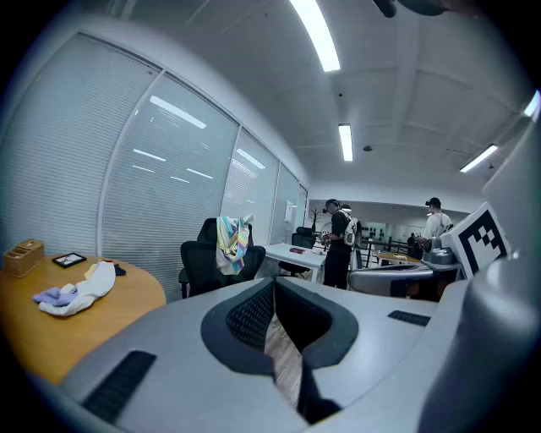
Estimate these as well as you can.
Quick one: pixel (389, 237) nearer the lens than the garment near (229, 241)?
No
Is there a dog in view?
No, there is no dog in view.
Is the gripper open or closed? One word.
Open
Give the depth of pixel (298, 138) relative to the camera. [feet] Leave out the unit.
8.9
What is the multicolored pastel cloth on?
The multicolored pastel cloth is draped on a black chair.
